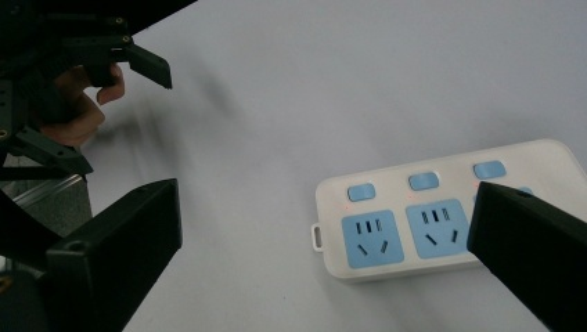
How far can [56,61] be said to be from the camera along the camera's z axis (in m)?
0.226

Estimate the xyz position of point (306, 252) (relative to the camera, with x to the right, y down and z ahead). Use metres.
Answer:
(0.011, 0.065, 0.227)

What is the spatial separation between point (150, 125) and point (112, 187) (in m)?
0.078

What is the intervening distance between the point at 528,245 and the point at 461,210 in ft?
0.401

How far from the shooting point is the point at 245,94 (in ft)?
1.058

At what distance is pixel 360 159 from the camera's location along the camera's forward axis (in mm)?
252

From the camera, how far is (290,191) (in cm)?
25.5

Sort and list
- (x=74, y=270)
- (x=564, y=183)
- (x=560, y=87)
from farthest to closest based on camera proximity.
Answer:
(x=560, y=87), (x=564, y=183), (x=74, y=270)

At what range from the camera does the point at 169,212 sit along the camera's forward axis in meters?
0.086

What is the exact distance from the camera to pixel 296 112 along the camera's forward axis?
29.3 centimetres

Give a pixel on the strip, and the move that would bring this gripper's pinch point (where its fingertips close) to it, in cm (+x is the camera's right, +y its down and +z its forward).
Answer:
(443, 215), offset (8.6, 2.2, 7.5)

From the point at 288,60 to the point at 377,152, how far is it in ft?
0.500

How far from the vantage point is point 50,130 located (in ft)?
0.855

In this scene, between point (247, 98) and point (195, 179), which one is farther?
point (247, 98)

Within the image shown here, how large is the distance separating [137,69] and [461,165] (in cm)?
26.6

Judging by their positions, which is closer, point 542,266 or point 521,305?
point 542,266

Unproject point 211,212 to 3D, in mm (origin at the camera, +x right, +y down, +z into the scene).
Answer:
(-71, 40, 264)

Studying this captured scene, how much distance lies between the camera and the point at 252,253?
237mm
